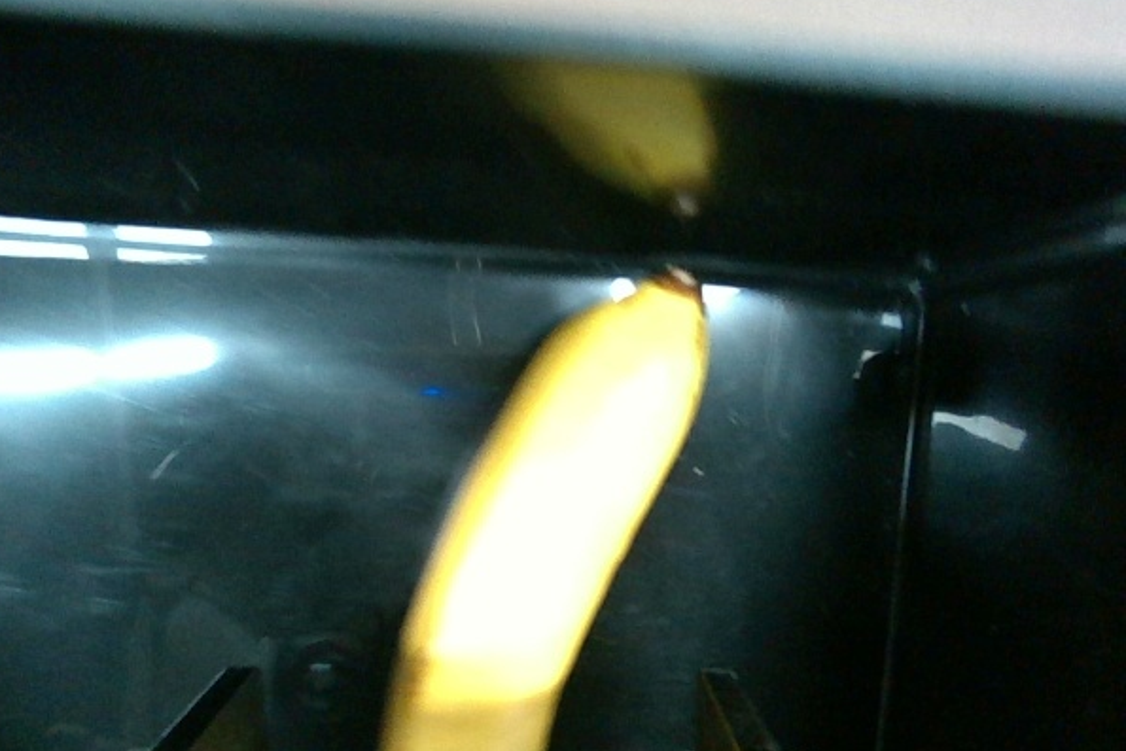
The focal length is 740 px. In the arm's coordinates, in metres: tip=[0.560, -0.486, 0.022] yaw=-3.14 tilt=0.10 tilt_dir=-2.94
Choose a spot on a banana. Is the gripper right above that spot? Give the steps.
Banana: pixel (568, 471)
Spot straight below the gripper: (480, 710)
Gap right in the image ~ 0.018 m
Gap up in the image ~ 0.055 m
Image right, in the arm's axes = (cos(yaw), sin(yaw)) = (cos(-3.14), sin(-3.14)) = (-1.000, -0.002)
Image up, in the arm's axes = (-sin(yaw), cos(yaw)) = (0.002, -1.000)
Move = gap right * image right + gap up * image up = 0.018 * (-1.000, -0.002) + 0.055 * (0.002, -1.000) = (-0.018, -0.055) m
Target = tip + move = (0.560, -0.486) + (-0.018, -0.055) = (0.542, -0.541) m
Distance to move = sqrt((-0.018)**2 + (-0.055)**2) = 0.058 m
Lined up (within 0.02 m)? 0.058 >= 0.02, so no
